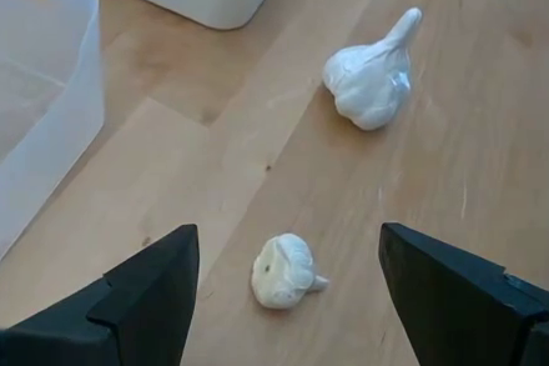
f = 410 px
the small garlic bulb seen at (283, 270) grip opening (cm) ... 3.4
